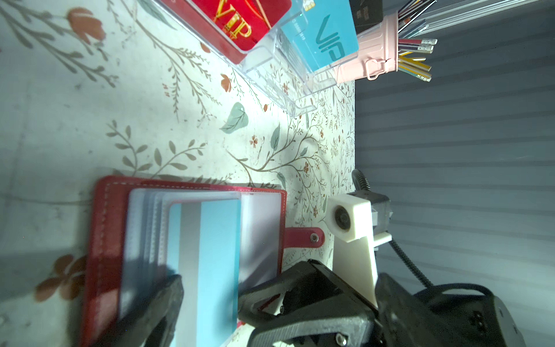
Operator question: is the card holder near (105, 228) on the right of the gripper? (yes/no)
No
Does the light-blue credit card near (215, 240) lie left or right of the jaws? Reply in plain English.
To grasp the light-blue credit card near (215, 240), the jaws have to slide left.
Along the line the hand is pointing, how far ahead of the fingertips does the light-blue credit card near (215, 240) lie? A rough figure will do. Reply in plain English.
Counting only the direction the gripper points, the light-blue credit card near (215, 240) is ahead of the jaw tips by 30 millimetres.
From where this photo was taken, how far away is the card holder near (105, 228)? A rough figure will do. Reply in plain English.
The camera sees the card holder near (105, 228) at a depth of 80 millimetres.
